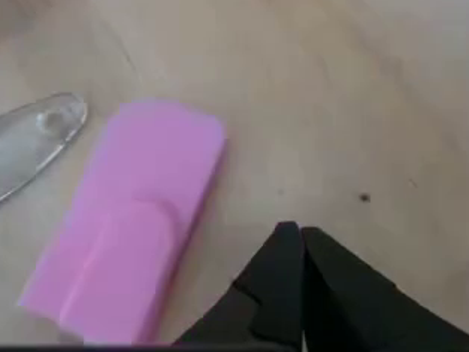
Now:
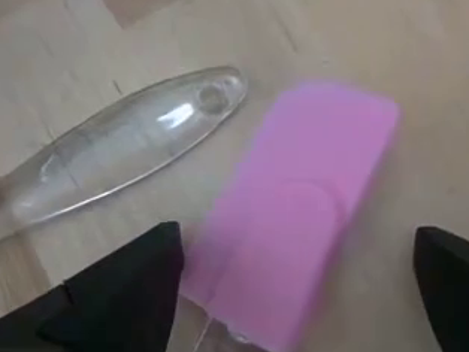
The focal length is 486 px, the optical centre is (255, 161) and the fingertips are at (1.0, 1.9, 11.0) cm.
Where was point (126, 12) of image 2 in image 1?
out of view
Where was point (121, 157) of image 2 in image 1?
out of view
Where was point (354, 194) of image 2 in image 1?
[191, 205]
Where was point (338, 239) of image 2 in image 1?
[178, 250]
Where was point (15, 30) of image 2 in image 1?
out of view
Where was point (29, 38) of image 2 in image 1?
out of view
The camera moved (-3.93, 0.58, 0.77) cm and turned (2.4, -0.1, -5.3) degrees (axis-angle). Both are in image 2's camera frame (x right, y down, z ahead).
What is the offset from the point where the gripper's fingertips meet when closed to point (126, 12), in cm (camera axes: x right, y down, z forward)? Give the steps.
Same point in image 1: out of view, so can't triangulate
Depth ≈ 12.0 cm
Right of the camera = (x − centre x) × depth ÷ focal length = (126 − 255) × 12.0 ÷ 486 = -3.2 cm
Down from the camera = (y − centre y) × depth ÷ focal length = (12 − 161) × 12.0 ÷ 486 = -3.7 cm
Offset = (right, down, depth) − fingertips = (-3.2, -3.7, 12.0) − (1.0, 1.9, 11.0) = (-4.2, -5.6, 1.0) cm
Between the fingers? no
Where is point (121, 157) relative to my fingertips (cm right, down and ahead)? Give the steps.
Same point in image 1: out of view, so can't triangulate
Depth ≈ 11.2 cm
Right of the camera = (x − centre x) × depth ÷ focal length = (121 − 255) × 11.2 ÷ 486 = -3.1 cm
Down from the camera = (y − centre y) × depth ÷ focal length = (157 − 161) × 11.2 ÷ 486 = -0.1 cm
Offset = (right, down, depth) − fingertips = (-3.1, -0.1, 11.2) − (1.0, 1.9, 11.0) = (-4.1, -2.0, 0.2) cm
Between the fingers? no
